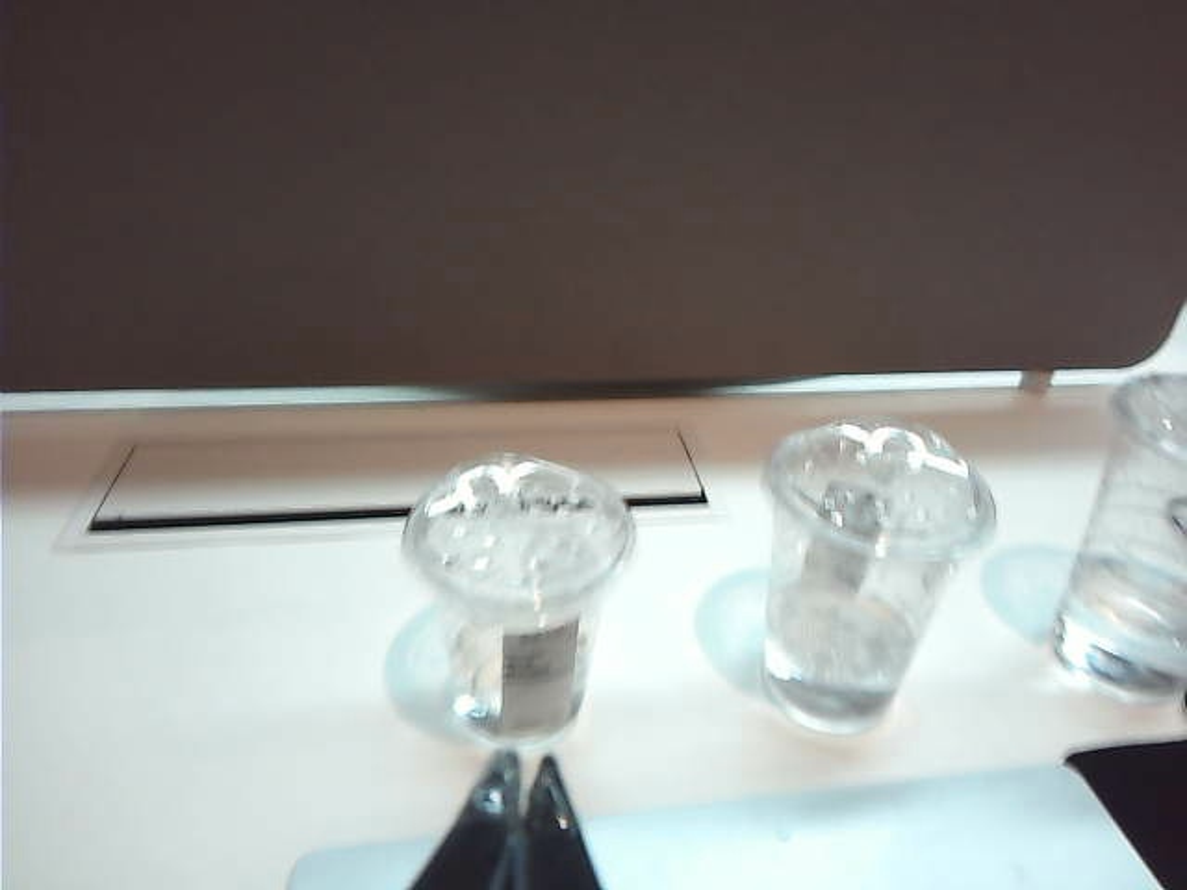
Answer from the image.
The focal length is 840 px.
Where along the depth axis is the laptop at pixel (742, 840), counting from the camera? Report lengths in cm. 33.3
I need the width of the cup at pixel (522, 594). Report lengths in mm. 76
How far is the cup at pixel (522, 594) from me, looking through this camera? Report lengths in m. 0.324
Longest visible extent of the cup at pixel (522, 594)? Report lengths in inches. 5.2
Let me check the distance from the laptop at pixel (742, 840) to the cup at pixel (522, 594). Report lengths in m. 0.131
